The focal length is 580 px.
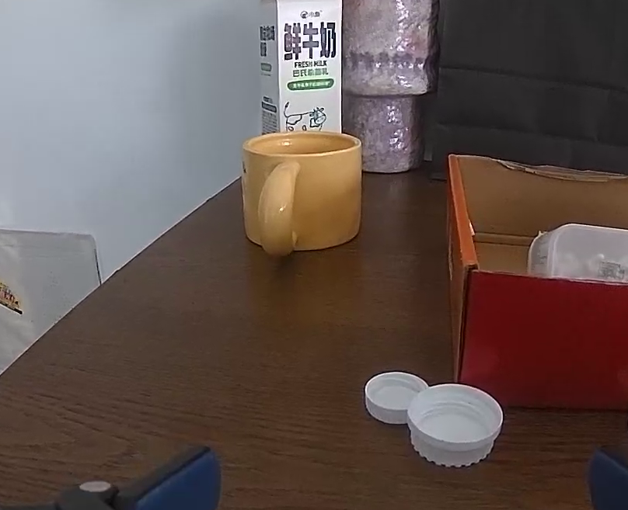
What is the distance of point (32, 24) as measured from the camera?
83.1cm

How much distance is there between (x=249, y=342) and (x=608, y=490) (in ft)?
0.783

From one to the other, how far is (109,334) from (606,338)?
276mm

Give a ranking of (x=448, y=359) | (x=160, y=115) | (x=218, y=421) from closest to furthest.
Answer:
(x=218, y=421) → (x=448, y=359) → (x=160, y=115)

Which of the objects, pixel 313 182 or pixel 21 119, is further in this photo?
pixel 21 119

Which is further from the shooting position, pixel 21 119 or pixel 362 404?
pixel 21 119

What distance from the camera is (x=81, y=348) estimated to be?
32.2 centimetres

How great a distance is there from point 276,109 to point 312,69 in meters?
0.055

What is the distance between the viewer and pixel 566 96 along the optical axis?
572 mm

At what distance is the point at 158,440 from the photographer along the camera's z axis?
0.812 ft

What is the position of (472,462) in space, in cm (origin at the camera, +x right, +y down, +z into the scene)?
(6.3, 8.5, 22.0)

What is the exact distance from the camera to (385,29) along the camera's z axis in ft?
1.932

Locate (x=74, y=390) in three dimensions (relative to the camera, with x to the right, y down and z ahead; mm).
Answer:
(-129, 68, 285)

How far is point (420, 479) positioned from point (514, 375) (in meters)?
0.067

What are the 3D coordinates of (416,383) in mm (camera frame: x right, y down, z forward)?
(47, 60, 262)

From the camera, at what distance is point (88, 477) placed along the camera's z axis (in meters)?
0.226

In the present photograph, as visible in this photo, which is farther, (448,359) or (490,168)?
(490,168)

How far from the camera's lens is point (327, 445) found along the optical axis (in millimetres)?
242

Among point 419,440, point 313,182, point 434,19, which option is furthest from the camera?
point 434,19

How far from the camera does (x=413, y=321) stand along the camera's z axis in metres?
0.340

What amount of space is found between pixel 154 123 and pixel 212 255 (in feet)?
1.541

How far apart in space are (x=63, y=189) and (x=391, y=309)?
2.489ft

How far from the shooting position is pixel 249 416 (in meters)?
0.263
